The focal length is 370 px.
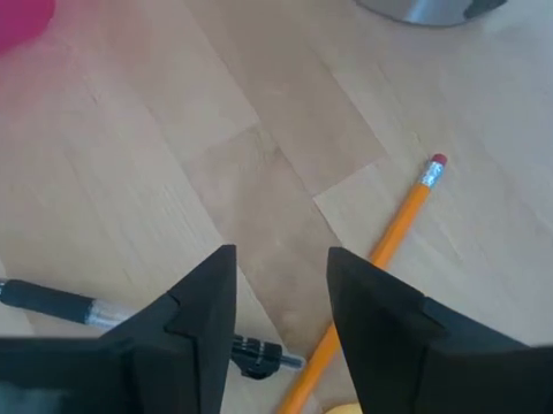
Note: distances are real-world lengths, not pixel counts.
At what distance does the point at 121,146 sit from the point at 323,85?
0.358ft

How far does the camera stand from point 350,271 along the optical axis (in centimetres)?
8.8

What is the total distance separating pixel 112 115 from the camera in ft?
0.60

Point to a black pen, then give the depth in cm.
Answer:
[96, 309], 15.3 cm

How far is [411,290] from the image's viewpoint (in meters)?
0.08

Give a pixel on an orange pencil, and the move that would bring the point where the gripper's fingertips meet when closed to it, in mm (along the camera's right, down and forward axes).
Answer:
(401, 230), offset (57, -7, 72)

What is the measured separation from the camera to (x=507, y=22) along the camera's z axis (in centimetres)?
22.6

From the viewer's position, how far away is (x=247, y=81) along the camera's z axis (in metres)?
0.20

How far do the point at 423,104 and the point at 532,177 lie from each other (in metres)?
0.07

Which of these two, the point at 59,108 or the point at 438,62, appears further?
the point at 438,62

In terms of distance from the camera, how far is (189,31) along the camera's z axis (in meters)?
0.20

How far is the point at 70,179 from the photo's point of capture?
17.2cm

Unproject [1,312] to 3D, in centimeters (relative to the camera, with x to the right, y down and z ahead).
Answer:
(-12.0, 4.6, 15.3)

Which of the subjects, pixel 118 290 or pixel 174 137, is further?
pixel 174 137

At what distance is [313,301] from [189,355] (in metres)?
0.12

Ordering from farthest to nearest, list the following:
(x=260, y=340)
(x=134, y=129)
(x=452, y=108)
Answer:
1. (x=452, y=108)
2. (x=134, y=129)
3. (x=260, y=340)

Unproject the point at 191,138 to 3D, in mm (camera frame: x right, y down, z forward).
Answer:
(-43, -34, 185)

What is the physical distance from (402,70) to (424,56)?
0.02m

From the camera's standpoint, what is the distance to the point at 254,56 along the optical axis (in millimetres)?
201
